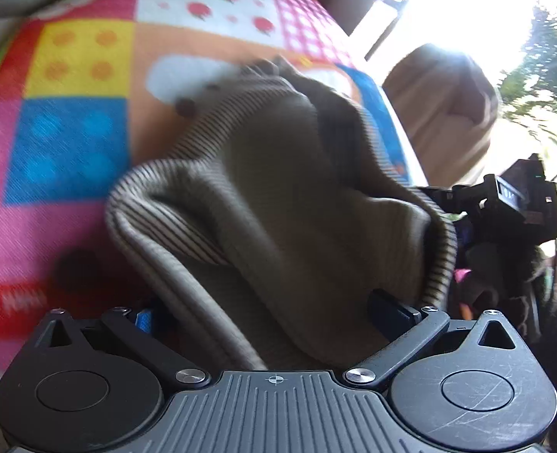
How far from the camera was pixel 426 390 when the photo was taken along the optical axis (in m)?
0.054

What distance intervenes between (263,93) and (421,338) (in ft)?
0.515

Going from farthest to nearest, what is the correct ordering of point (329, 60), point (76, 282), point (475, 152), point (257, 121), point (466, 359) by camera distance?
point (475, 152)
point (329, 60)
point (257, 121)
point (76, 282)
point (466, 359)

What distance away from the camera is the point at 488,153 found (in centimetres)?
93.4

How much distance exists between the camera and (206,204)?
0.481ft

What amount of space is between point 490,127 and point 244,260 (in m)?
1.159

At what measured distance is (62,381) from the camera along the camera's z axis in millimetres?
49

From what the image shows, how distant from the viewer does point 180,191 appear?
0.483 ft

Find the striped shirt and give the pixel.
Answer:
(274, 199)

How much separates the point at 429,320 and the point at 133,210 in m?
0.134

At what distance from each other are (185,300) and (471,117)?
115.7 cm

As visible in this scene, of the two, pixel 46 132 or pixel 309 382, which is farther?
pixel 46 132

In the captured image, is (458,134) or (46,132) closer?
(46,132)

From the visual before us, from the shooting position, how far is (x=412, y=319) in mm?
97

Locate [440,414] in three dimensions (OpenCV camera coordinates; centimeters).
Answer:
(3.5, 4.0, 4.5)

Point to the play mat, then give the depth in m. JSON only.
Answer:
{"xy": [70, 141], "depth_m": 0.144}

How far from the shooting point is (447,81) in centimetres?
85.1

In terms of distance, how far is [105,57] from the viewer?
169mm

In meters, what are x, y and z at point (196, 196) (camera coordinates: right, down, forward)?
(-0.043, -0.015, 0.147)
